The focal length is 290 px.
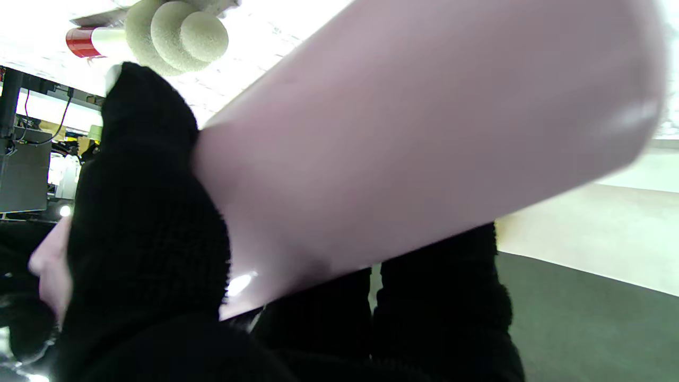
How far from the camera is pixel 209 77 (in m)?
0.424

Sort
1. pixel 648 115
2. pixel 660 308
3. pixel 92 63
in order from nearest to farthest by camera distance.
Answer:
pixel 648 115
pixel 660 308
pixel 92 63

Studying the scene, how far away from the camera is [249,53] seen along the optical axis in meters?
0.315

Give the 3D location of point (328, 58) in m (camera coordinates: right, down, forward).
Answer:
(-0.001, -0.034, 0.067)

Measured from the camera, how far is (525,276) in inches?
19.96

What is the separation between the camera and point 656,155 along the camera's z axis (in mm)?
394

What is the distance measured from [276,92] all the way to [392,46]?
29 mm

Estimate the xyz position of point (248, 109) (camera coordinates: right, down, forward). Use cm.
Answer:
(-2.2, -2.4, 7.5)

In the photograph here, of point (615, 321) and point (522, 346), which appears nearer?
point (615, 321)

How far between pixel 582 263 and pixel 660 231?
10.4cm

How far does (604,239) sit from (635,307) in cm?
10.4

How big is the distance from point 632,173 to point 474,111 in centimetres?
54.4

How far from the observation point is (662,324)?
1.311 ft

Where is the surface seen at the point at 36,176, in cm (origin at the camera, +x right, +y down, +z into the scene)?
(-107.4, -9.4, 103.3)

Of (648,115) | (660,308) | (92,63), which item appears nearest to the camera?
(648,115)

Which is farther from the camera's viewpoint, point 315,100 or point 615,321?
point 615,321

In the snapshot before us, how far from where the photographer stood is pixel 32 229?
169mm

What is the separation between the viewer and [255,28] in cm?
26.1

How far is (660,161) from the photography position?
1.289 ft

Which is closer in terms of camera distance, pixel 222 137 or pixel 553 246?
pixel 222 137

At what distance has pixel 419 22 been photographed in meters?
0.060

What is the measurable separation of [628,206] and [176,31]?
615mm

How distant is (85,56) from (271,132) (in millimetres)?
408
